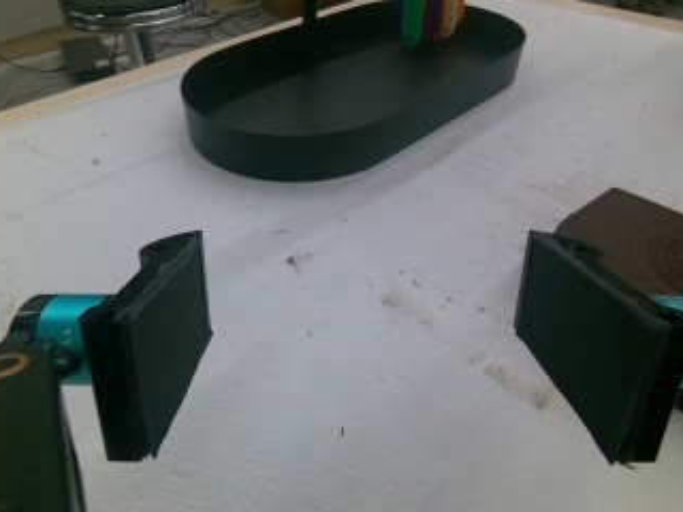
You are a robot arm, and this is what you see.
What distance separates the spot at pixel column 5, row 214 from the camera (cm)?
Approx. 24.4 cm.
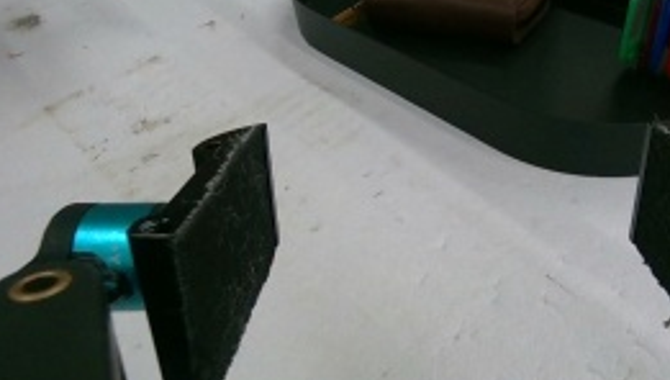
What distance separates the spot at pixel column 381, row 206 from the camera (cm)?
Approx. 24.5 cm.
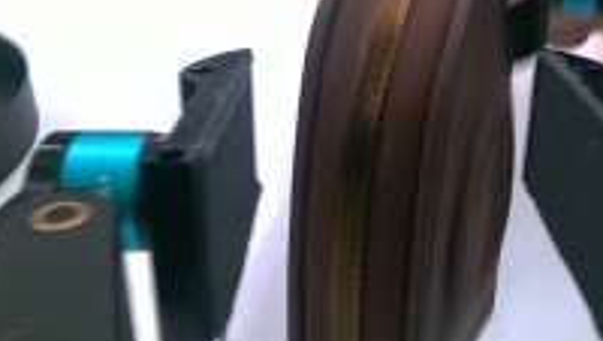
What distance separates the spot at pixel column 577, row 1 from the camera (cm)?
Approx. 17.7 cm.
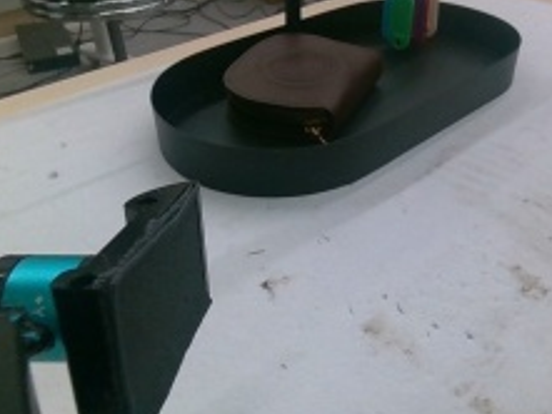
What distance separates the spot at pixel column 161, row 337 from the camera (cm)?
Approx. 8.7 cm.
